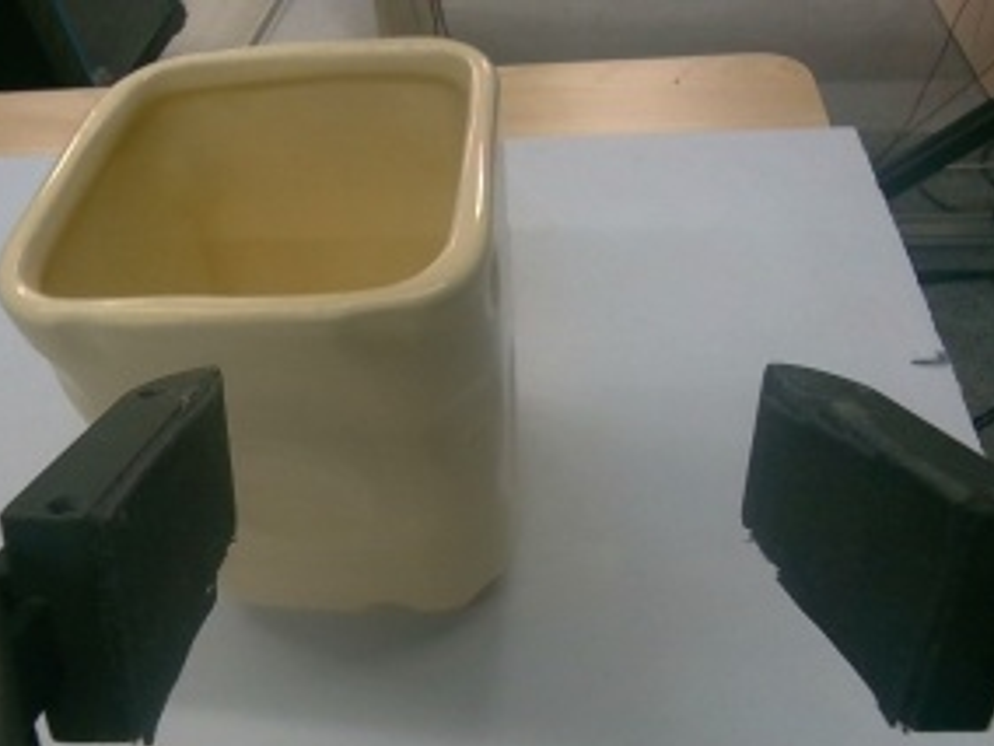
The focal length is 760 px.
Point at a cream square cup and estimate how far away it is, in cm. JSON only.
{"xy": [295, 316], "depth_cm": 11.2}
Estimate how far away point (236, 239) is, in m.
0.191
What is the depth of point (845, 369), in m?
0.229
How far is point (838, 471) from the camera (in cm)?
8.3
